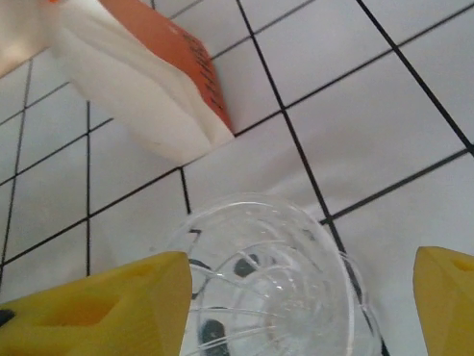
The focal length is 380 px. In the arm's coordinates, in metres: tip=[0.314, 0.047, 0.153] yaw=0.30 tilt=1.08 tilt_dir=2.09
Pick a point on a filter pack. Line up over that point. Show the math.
Filter pack: pixel (138, 91)
Spot straight below the gripper: (402, 325)
Error right in the picture ≈ -0.145 m
Error up in the picture ≈ 0.146 m
Picture right, in the arm's axes = (cos(yaw), sin(yaw)) = (cos(0.30), sin(0.30)) = (0.955, 0.296)
Picture up, in the arm's axes = (-sin(yaw), cos(yaw)) = (-0.296, 0.955)
Move = error right × picture right + error up × picture up = -0.145 × (0.955, 0.296) + 0.146 × (-0.296, 0.955) = (-0.182, 0.097) m
New position = tip + move = (0.314, 0.047) + (-0.182, 0.097) = (0.132, 0.144) m
Distance to move = √((-0.182)² + 0.097²) = 0.206 m
Already lined up (within 0.02 m)? 0.206 ≥ 0.02, so no
